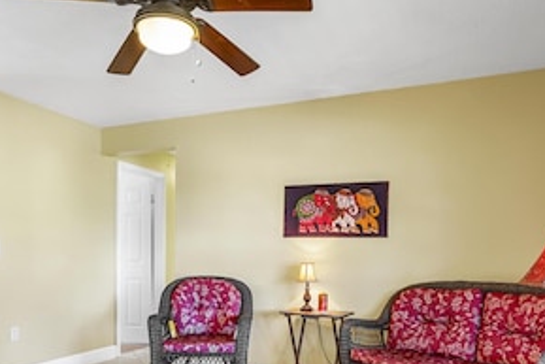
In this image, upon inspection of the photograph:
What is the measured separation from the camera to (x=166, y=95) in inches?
160

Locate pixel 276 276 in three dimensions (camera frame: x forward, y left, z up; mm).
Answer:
(4114, -26, -848)

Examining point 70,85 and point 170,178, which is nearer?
point 70,85

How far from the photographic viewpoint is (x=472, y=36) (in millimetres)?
3100

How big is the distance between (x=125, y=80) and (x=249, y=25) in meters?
1.27

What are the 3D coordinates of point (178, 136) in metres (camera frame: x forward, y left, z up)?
(4.68, 0.91, 0.39)

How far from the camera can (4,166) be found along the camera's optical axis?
392 cm

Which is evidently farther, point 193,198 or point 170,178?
point 170,178

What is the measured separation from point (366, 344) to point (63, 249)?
289cm

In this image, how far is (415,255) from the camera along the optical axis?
12.1ft

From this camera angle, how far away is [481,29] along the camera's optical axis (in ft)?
9.87

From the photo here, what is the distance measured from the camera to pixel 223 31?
9.71ft

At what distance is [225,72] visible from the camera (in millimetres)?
3587

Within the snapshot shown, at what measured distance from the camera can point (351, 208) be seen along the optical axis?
12.9 ft

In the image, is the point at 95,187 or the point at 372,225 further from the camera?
the point at 95,187

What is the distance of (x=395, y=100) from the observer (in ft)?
13.0

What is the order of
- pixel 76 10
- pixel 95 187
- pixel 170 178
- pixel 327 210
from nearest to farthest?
pixel 76 10 → pixel 327 210 → pixel 95 187 → pixel 170 178

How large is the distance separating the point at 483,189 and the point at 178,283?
8.06ft

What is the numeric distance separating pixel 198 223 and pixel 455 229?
2.23 m

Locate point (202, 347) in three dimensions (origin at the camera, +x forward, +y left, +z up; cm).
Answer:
(330, 51, -122)

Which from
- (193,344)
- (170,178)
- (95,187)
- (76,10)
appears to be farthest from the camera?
(170,178)

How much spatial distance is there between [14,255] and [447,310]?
347 cm

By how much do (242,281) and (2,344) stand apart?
80.7 inches
